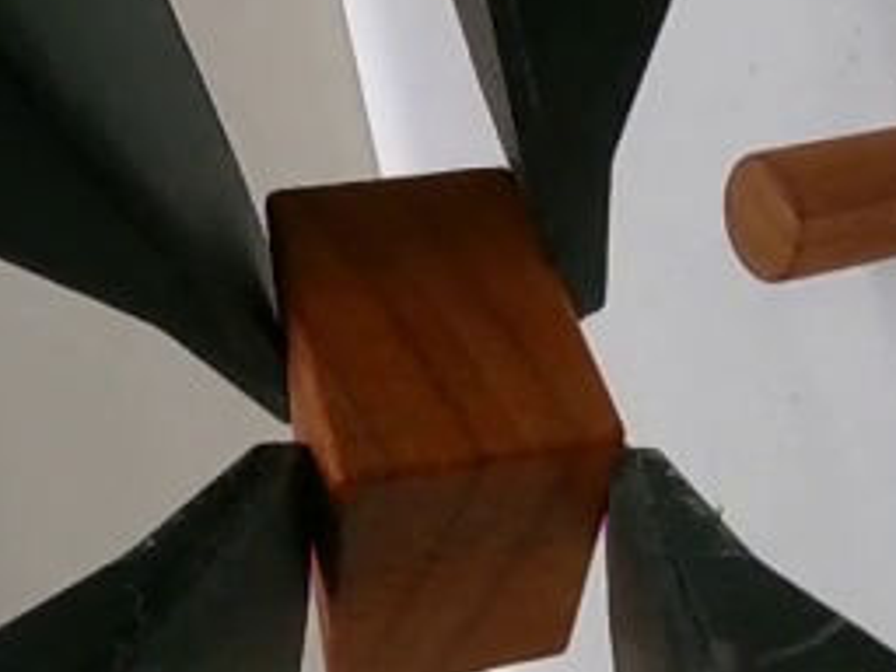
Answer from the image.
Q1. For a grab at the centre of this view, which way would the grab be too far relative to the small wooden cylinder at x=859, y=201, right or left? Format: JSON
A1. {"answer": "left"}

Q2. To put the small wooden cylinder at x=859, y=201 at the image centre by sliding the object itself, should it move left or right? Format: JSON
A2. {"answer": "left"}

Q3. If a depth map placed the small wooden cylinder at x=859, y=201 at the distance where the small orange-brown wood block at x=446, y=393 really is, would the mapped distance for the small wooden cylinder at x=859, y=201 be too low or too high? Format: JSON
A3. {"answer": "too low"}

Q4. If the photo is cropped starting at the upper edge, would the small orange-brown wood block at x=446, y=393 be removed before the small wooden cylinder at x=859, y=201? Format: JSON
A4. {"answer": "no"}

